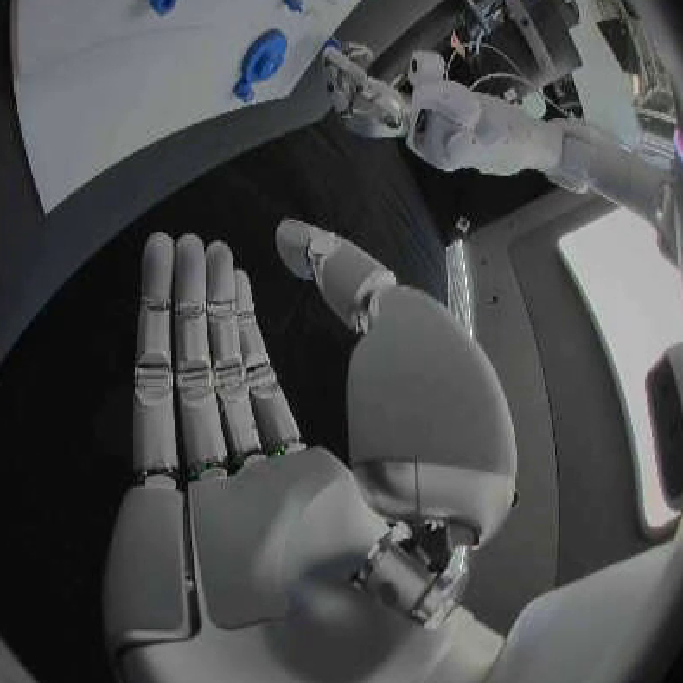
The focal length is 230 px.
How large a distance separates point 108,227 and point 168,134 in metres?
0.125

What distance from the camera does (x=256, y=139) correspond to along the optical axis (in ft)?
1.278

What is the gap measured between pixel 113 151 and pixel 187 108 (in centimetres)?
8.6

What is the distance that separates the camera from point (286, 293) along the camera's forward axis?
0.736 meters

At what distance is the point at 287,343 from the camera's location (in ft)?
2.372

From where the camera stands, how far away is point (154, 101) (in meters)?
0.106

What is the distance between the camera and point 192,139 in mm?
211

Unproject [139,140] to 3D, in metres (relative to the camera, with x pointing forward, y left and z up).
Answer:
(0.124, 0.179, 0.144)

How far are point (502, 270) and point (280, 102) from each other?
7.694ft

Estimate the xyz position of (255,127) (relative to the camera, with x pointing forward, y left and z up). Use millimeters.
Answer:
(339, 152, 322)

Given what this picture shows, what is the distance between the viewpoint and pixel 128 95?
80 millimetres

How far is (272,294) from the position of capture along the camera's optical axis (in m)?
0.691

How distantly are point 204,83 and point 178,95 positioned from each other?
0.032 meters

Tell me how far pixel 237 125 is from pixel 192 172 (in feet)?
0.314

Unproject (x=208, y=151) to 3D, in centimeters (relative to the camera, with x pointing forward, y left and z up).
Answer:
(27.0, 20.0, 23.6)

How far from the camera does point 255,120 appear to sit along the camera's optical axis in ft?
1.028

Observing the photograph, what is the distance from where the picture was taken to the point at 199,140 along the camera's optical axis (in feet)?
0.743
